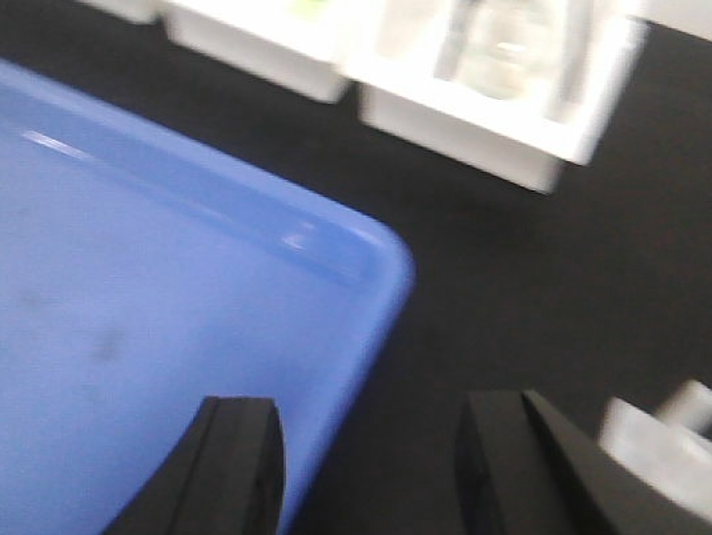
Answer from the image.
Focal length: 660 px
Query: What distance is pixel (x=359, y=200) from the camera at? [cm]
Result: It's 42.8 centimeters away.
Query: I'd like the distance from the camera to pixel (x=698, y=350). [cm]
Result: The depth is 38.1 centimeters.
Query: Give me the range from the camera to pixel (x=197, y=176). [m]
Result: About 0.393 meters.
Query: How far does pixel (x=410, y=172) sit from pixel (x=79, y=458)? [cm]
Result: Estimated: 26.3 centimeters.
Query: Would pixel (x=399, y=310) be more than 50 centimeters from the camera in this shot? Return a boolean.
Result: False
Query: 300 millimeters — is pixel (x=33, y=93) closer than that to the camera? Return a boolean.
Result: False
